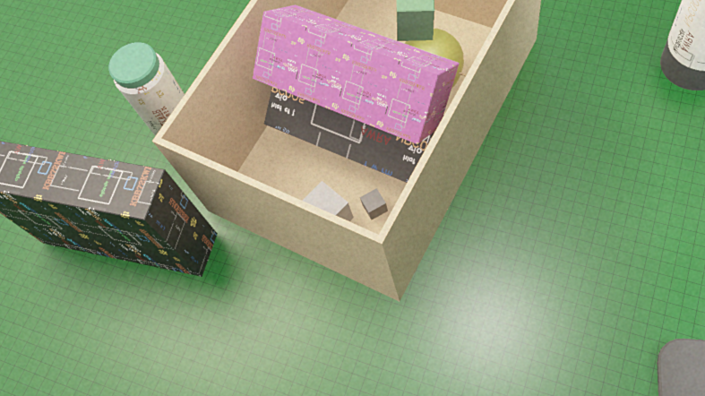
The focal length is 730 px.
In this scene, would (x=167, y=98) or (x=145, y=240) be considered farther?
(x=167, y=98)

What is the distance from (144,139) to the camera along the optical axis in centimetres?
93.7

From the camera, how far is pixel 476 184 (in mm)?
839

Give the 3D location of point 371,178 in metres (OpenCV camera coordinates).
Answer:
(0.022, -0.023, 0.860)

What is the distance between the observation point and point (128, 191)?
0.710m

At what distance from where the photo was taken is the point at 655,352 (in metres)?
0.729

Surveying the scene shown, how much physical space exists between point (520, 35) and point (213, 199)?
391 mm

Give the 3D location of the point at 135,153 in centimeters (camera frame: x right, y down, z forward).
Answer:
(-27.7, -5.7, 93.0)

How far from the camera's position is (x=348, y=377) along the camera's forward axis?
0.765 meters

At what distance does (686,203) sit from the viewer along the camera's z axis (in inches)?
31.14

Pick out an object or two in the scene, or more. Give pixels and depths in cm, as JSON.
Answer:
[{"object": "block", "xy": [415, 12], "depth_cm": 79.2}, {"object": "jar", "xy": [146, 83], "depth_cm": 81.8}, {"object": "box", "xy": [354, 72], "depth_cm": 71.5}]

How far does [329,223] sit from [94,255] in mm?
358

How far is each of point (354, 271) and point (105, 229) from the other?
0.265 m

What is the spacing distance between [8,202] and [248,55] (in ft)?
0.981

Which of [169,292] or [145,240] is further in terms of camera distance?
[169,292]

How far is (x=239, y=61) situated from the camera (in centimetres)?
80.0

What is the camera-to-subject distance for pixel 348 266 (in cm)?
77.2
